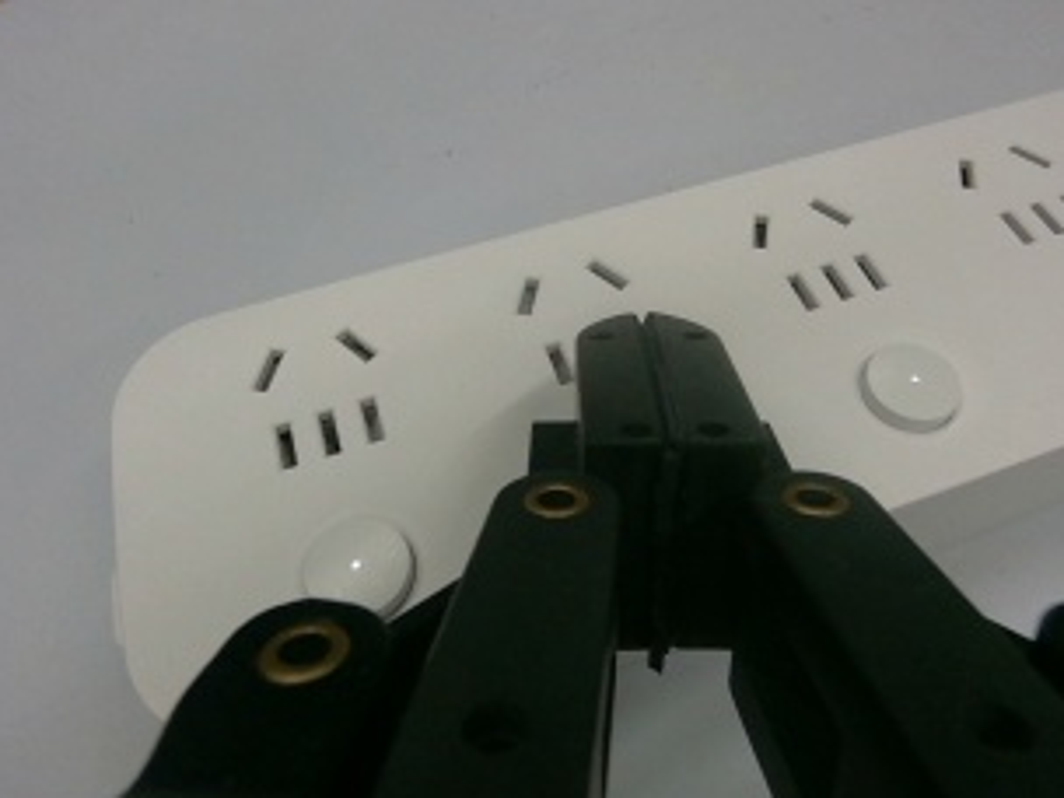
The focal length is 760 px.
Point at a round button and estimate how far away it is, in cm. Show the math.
Pixel: (911, 379)
Opposite edges: (862, 372), (959, 404)
Apparent span = sqrt((959 - 862)^2 + (404 - 372)^2) = 102 px
Physical span ≈ 1.5 cm
Distance = focal length * physical span / apparent span = 760 * 1.5 / 102 = 11.2 cm
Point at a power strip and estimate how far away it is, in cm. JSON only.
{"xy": [1006, 292], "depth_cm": 12.5}
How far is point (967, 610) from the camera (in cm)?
6.2
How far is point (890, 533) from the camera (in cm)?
7.2
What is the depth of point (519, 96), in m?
0.203
